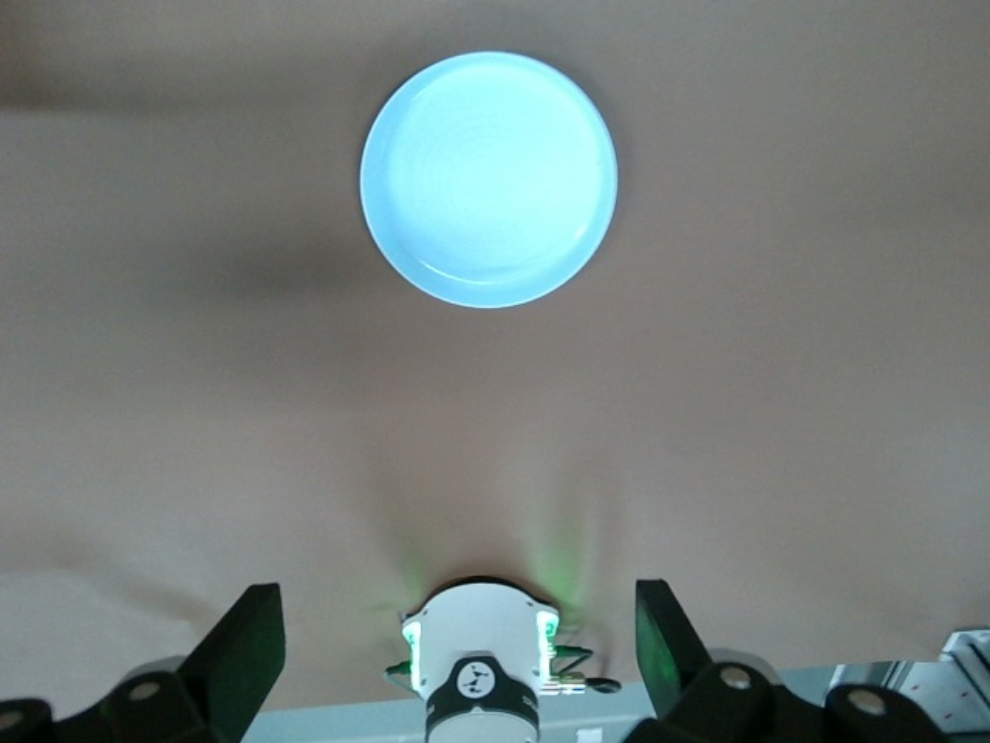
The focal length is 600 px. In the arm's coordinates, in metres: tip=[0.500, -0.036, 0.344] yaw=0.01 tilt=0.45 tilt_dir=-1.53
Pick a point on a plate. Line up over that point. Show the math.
Plate: at (489, 174)
Going straight down, the gripper lands at: (471, 209)
Gap right in the picture ≈ 0.014 m
Gap up in the picture ≈ 0.027 m
Picture right, in the arm's axes = (cos(yaw), sin(yaw)) = (cos(0.01), sin(0.01)) = (1.000, 0.010)
Picture up, in the arm's axes = (-sin(yaw), cos(yaw)) = (-0.010, 1.000)
Move = gap right × picture right + gap up × picture up = 0.014 × (1.000, 0.010) + 0.027 × (-0.010, 1.000) = (0.014, 0.027) m
Target = tip + move = (0.500, -0.036) + (0.014, 0.027) = (0.514, -0.009) m
Distance to move = √(0.014² + 0.027²) = 0.030 m
Lined up before moving (within 0.02 m)? 0.030 ≥ 0.02, so no
